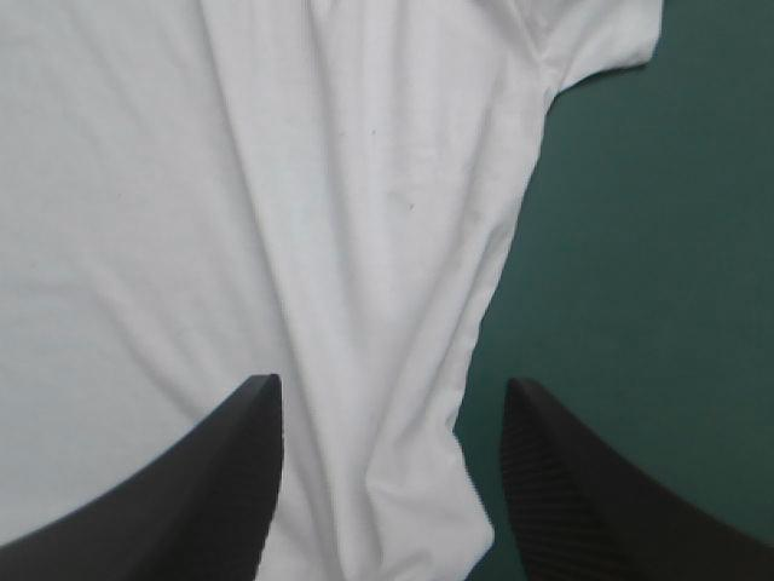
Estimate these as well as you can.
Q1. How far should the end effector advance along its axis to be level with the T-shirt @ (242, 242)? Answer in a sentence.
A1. Along where the gripper points, the separation between its tips and the T-shirt @ (242, 242) is 9.2 inches.

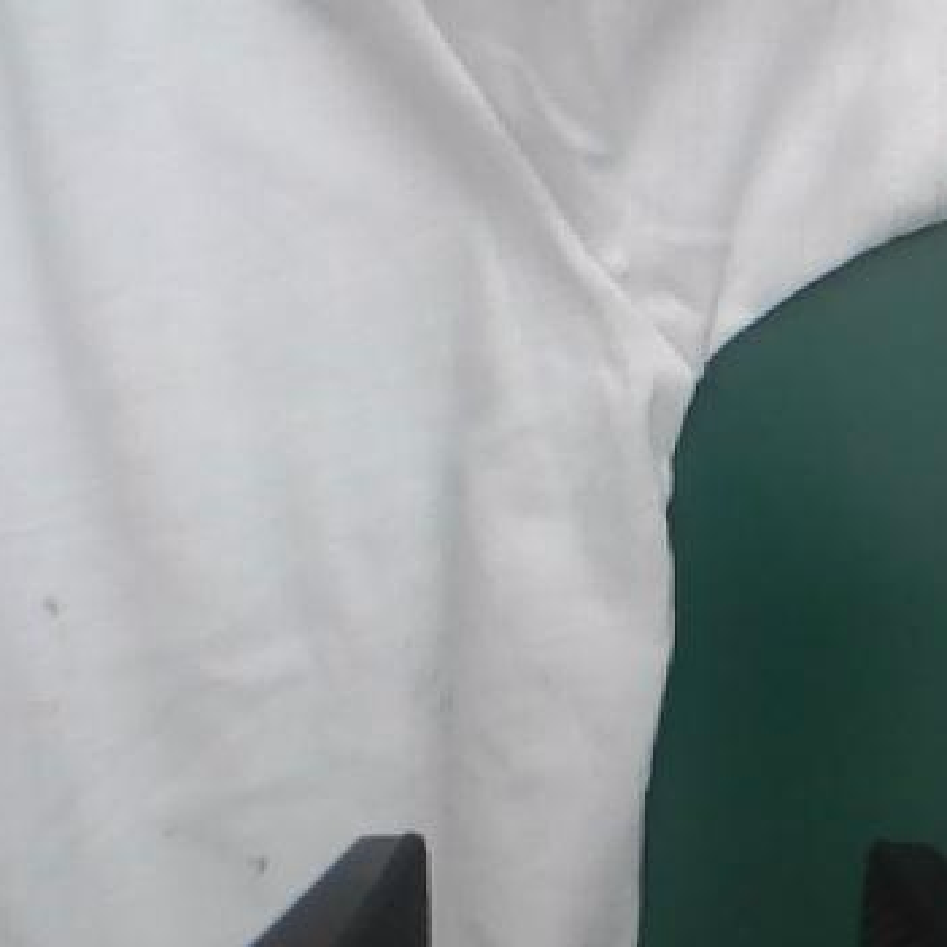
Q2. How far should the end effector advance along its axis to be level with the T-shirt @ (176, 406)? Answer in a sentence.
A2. Along where the gripper points, the separation between its tips and the T-shirt @ (176, 406) is 4.1 inches.

